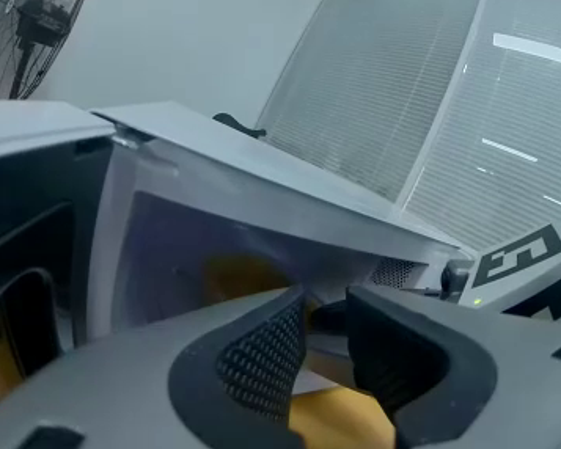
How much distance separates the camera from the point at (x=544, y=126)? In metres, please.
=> 0.482 m
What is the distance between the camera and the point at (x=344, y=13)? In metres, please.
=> 1.072 m
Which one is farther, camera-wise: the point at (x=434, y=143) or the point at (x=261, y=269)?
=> the point at (x=434, y=143)
